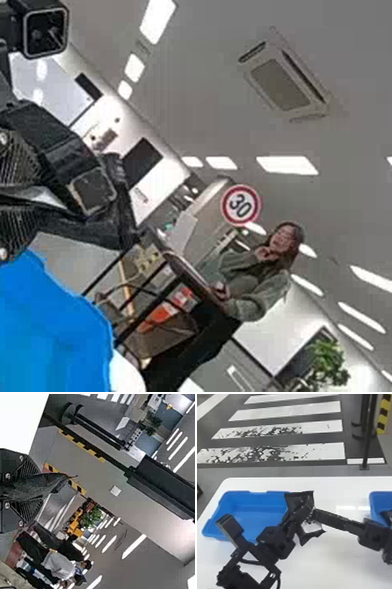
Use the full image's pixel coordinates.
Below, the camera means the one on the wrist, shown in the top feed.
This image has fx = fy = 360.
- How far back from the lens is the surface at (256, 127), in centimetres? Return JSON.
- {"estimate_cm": 424.3}
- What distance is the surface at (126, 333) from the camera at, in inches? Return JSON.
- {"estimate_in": 71.0}
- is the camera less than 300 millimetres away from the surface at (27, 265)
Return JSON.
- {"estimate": false}
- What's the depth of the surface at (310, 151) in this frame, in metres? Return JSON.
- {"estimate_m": 3.799}
